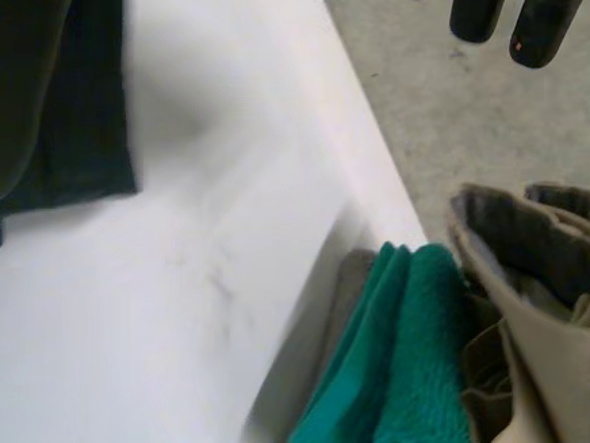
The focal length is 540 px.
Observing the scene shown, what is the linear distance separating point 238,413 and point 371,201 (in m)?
0.284

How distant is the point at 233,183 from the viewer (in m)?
0.274

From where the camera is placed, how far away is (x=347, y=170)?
0.442 m

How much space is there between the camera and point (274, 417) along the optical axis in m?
0.248

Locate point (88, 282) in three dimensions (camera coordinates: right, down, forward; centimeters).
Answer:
(-6.7, 2.0, 17.8)

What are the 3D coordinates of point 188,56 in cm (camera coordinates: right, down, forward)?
(-5.4, -8.5, 27.0)

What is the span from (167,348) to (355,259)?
196mm

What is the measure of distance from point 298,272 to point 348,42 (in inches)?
13.22

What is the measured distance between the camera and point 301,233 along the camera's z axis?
12.88 inches

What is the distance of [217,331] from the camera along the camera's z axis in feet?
0.752

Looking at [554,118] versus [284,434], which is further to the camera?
[554,118]

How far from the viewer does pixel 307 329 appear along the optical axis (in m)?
0.299

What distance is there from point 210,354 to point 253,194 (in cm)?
9.7

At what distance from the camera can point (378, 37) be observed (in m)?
0.545

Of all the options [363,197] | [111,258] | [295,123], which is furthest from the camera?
[363,197]

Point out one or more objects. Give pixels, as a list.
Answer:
- green towel (398, 389)

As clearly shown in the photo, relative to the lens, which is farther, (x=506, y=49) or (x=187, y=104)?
(x=506, y=49)

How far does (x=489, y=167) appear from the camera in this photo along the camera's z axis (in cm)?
57.3
